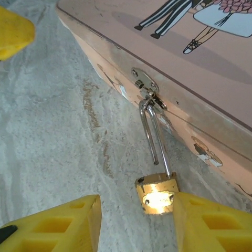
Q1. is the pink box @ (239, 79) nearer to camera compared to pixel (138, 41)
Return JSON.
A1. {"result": true}

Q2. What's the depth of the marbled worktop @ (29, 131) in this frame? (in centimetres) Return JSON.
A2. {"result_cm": 23.3}

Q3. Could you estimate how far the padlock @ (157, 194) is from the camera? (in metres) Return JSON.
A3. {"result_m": 0.139}

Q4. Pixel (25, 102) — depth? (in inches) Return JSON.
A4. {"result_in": 10.2}

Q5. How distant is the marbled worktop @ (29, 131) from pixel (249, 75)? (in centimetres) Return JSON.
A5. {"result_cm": 22.0}

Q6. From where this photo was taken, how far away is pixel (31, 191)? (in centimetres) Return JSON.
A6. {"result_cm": 19.6}

